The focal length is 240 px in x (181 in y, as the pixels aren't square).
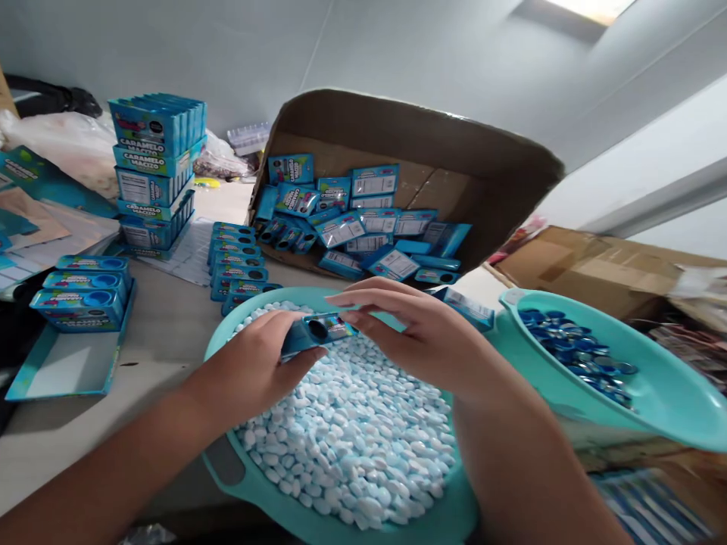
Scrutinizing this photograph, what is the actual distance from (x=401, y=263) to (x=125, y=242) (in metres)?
0.552

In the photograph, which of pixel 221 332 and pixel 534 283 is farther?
pixel 534 283

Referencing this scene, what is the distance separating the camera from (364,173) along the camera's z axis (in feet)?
1.925

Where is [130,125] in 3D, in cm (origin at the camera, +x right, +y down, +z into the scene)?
(-26.5, -24.3, 20.9)

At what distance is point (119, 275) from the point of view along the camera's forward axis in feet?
0.709

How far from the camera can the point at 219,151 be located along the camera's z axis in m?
0.619

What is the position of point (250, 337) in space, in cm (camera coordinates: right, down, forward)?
(-8.8, 7.3, 18.3)

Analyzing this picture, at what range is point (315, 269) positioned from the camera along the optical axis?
542 mm

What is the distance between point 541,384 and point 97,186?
2.890 feet

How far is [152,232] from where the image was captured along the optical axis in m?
0.306

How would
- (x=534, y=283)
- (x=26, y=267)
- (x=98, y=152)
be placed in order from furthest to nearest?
(x=534, y=283) > (x=98, y=152) > (x=26, y=267)

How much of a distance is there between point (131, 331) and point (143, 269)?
16.2 centimetres

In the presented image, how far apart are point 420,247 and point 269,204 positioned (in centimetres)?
37.4

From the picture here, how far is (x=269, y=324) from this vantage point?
0.201 meters

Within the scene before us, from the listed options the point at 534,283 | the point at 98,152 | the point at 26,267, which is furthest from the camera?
the point at 534,283

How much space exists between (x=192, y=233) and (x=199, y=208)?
0.612 feet

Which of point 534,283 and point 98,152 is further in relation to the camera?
point 534,283

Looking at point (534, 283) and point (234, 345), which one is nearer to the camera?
point (234, 345)

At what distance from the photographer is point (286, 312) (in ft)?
0.736

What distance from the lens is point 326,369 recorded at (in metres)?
0.314

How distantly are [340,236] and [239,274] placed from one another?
0.294 metres

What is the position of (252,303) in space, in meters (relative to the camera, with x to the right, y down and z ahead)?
(-0.133, 0.054, 0.285)

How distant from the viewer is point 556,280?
1.508m
